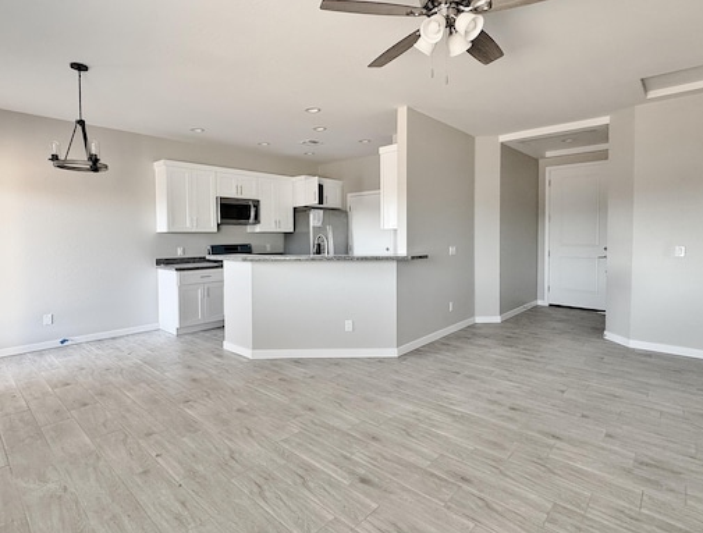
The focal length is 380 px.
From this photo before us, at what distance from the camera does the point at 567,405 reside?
2940mm

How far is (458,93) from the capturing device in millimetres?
3718

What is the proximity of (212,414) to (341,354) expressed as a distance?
155 centimetres

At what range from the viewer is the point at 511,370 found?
144 inches

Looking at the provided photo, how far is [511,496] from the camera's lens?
1.96 m

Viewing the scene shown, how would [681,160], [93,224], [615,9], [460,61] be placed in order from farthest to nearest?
[93,224] → [681,160] → [460,61] → [615,9]

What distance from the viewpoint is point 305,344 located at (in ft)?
13.4

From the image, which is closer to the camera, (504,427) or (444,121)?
(504,427)

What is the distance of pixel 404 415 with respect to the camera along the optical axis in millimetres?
2793

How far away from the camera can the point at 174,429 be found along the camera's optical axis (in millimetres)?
2604

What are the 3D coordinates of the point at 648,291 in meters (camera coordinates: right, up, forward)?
(3.21, -0.26, 4.21)

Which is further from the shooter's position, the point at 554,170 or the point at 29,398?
the point at 554,170

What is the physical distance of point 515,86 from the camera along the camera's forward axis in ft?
11.7

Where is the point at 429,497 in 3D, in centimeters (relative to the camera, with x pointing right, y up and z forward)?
(38, -113, 195)

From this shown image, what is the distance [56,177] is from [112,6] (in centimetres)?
307

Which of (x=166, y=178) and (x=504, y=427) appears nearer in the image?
(x=504, y=427)

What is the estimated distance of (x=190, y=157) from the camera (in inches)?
220

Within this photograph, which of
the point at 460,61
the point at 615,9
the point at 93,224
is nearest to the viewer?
the point at 615,9

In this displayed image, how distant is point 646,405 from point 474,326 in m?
2.51

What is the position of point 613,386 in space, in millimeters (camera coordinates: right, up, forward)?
(2191, -994, 3294)

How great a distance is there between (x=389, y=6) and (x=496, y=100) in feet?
8.34

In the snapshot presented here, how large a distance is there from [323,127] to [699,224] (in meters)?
4.23

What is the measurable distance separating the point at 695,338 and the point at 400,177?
344 cm
